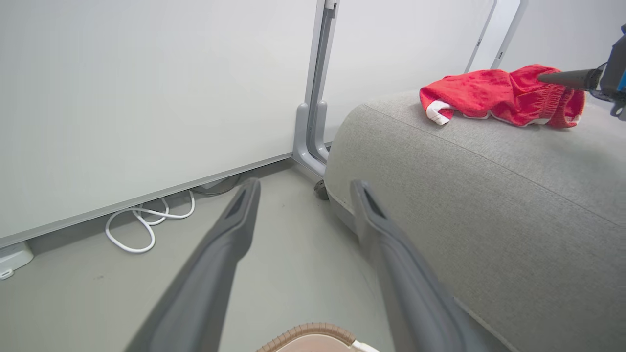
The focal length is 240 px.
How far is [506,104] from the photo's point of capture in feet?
1.181

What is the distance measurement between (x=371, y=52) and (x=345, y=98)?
0.168m

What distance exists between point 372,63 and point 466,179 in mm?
606

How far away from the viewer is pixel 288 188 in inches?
29.05

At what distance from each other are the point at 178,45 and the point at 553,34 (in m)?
1.424

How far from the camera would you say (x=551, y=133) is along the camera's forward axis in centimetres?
35.2

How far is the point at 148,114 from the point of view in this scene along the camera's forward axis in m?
0.453

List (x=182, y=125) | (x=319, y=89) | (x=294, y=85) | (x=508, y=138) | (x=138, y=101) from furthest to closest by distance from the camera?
(x=319, y=89)
(x=294, y=85)
(x=182, y=125)
(x=138, y=101)
(x=508, y=138)

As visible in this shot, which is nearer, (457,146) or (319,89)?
(457,146)

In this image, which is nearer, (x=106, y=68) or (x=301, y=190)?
(x=106, y=68)

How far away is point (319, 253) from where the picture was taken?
1.814ft

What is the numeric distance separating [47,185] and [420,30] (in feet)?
3.703

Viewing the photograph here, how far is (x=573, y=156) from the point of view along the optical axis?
0.300 m

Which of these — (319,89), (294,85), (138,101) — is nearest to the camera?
(138,101)

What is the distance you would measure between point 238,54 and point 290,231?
42.7 cm

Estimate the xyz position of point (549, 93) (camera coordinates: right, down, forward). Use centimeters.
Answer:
(35.4, -11.4, 34.1)

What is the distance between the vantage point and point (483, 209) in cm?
30.8

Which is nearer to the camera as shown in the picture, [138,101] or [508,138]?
[508,138]

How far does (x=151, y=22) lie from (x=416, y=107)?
47.7cm

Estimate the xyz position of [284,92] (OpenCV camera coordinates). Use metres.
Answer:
(-0.077, -0.206, 0.637)

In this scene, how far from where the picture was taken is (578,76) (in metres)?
0.297

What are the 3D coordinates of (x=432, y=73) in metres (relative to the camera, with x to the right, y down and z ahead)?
(0.546, -0.443, 1.087)

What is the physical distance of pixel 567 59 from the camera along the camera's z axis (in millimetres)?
936
